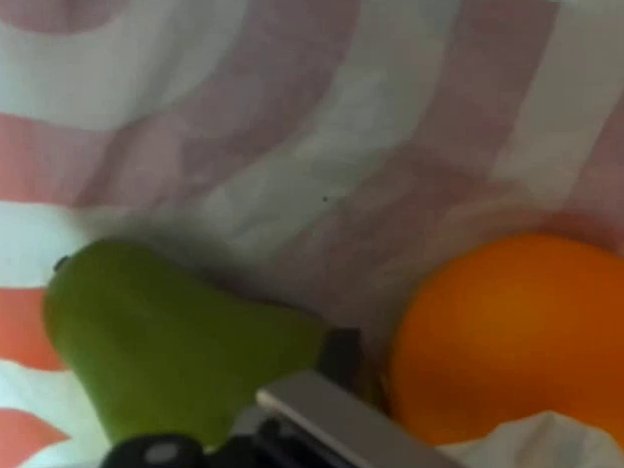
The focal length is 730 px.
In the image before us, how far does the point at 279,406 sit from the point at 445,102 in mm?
90

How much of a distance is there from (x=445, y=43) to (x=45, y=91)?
0.092m

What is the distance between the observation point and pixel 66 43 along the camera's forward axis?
0.563 ft

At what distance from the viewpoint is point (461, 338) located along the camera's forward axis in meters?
0.181

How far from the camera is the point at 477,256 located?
189mm

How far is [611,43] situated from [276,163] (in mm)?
85

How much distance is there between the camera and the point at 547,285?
0.583 ft

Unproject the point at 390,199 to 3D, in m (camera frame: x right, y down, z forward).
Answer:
(0.021, -0.009, 0.189)

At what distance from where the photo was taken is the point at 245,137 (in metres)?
0.182

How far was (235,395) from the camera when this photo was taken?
17.7cm

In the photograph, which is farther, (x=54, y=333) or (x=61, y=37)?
(x=54, y=333)

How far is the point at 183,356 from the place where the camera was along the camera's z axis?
0.602ft

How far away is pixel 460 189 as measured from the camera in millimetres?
186

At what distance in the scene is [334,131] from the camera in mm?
179

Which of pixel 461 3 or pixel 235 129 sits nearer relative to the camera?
pixel 461 3

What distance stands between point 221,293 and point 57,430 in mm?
91

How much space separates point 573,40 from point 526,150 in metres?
0.029

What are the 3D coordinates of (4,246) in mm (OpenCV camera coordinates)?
(-79, 4, 206)

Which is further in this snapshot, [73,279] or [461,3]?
[73,279]

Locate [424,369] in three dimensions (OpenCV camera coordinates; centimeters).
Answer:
(2.9, 3.5, 18.6)

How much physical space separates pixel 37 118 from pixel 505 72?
0.359 feet
